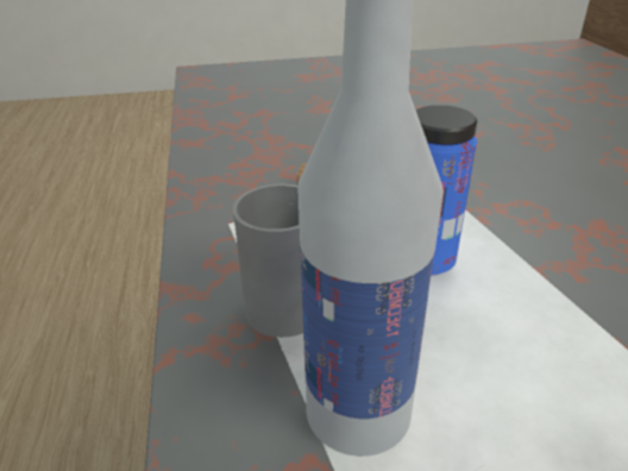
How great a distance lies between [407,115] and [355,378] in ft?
0.511

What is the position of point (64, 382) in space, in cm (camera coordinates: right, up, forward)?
(-64.6, -38.1, 137.5)

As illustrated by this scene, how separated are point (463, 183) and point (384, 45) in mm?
250

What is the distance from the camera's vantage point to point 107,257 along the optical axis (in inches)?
71.61

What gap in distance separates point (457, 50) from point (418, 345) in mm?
983

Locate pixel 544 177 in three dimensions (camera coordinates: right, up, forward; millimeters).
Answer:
(292, 73, 667)

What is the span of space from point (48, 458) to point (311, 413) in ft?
3.597

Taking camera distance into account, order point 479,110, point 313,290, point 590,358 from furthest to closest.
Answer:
point 479,110, point 590,358, point 313,290

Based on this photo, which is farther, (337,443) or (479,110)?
(479,110)

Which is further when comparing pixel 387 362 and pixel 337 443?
pixel 337 443

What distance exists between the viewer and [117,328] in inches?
60.37

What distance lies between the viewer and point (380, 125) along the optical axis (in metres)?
0.238

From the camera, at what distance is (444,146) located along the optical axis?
1.408 ft

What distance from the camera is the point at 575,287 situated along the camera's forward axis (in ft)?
1.613

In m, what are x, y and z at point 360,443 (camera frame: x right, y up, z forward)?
(0.031, -0.135, 0.345)

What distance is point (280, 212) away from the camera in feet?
1.487

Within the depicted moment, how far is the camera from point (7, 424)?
127.5 cm

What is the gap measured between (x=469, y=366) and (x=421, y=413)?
2.42 inches

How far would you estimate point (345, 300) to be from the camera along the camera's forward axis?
0.911ft

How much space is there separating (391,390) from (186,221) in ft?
1.156

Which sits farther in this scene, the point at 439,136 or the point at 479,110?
the point at 479,110

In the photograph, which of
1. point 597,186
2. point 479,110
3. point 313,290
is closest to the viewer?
point 313,290

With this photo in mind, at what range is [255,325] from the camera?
1.472 ft
